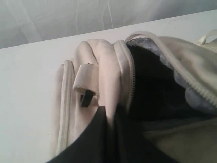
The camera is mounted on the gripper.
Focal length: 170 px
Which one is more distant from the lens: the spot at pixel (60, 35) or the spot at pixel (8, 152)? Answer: Comparing how far the spot at pixel (60, 35) and the spot at pixel (8, 152) are from the camera, the farther is the spot at pixel (60, 35).
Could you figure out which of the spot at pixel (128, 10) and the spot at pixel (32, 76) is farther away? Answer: From the camera's viewpoint, the farther of the spot at pixel (128, 10) and the spot at pixel (32, 76) is the spot at pixel (128, 10).
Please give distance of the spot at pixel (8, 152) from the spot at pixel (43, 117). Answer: Measured point to point, the spot at pixel (8, 152) and the spot at pixel (43, 117) are 9.3 cm apart.
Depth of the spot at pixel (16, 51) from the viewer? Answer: Seen from the camera, the spot at pixel (16, 51) lies at a depth of 64.3 cm.
